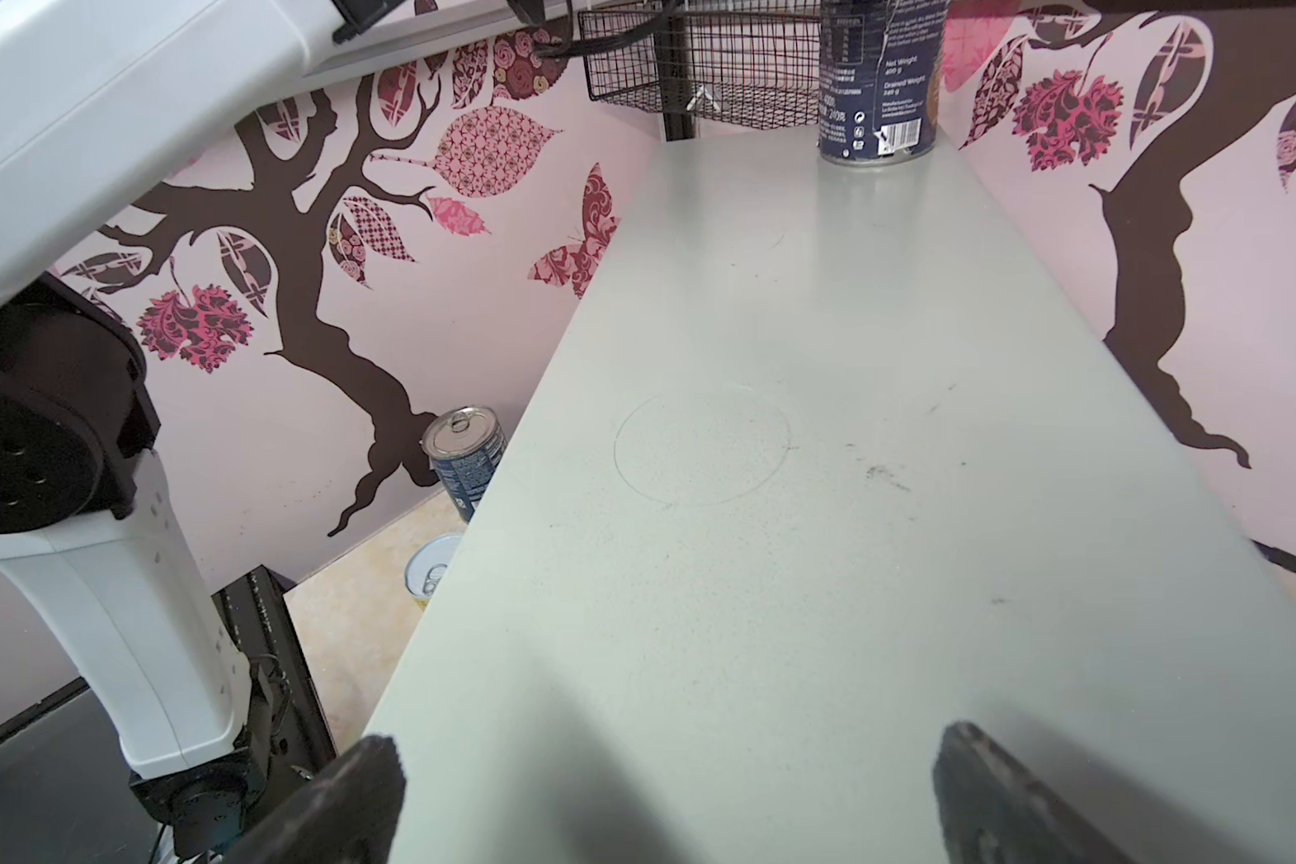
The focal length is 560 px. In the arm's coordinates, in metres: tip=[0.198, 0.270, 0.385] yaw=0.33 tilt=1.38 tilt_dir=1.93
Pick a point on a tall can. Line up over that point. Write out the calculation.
Tall can: at (883, 13)
Spot straight below the gripper: (678, 816)
Offset right in the picture ≈ 0.133 m
Offset up in the picture ≈ 0.324 m
Picture right, in the arm's axes = (cos(yaw), sin(yaw)) = (cos(0.33), sin(0.33)) = (0.946, 0.324)
Picture up, in the arm's axes = (-sin(yaw), cos(yaw)) = (-0.324, 0.946)
Move = offset right × picture right + offset up × picture up = 0.133 × (0.946, 0.324) + 0.324 × (-0.324, 0.946) = (0.021, 0.350) m
Target = tip + move = (0.198, 0.270) + (0.021, 0.350) = (0.219, 0.620) m
Distance to move = √(0.021² + 0.350²) = 0.351 m
Lined up to begin with (within 0.02 m)? 0.351 ≥ 0.02, so no
